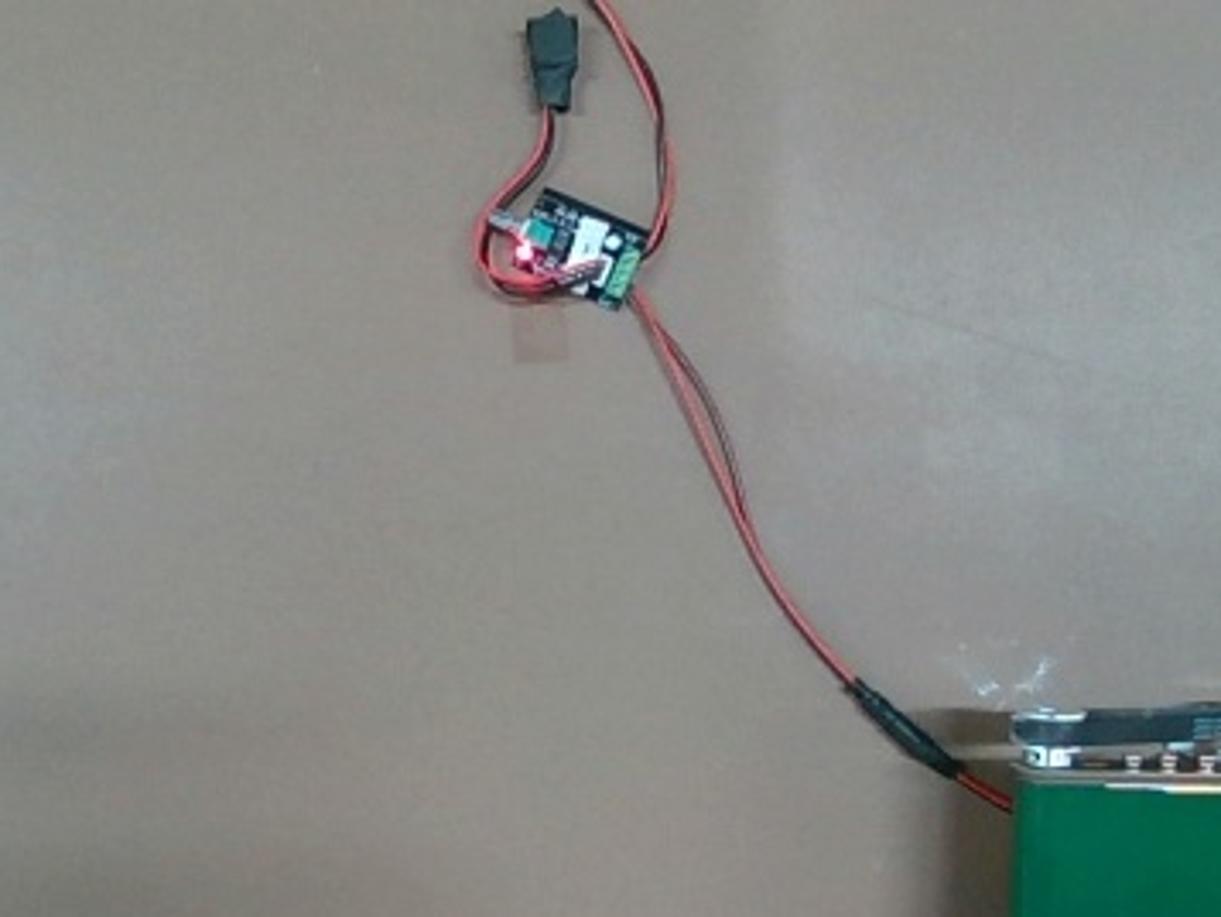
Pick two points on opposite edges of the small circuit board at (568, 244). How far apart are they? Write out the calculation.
Actual size: about 4.9 cm
Opposite edges: (525, 226), (635, 273)
Size in the image = sqrt((635 - 525)^2 + (273 - 226)^2) = 120 px
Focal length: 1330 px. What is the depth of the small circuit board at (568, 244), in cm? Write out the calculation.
Distance from the camera = focal length * actual size / size in the image = 1330 * 4.9 / 120 = 54.3 cm
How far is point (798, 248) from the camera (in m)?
0.555
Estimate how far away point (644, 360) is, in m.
0.559
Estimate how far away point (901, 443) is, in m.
0.562
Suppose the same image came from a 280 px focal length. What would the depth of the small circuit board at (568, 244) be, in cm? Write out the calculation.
Distance from the camera = focal length * actual size / size in the image = 280 * 4.9 / 120 = 11.4 cm
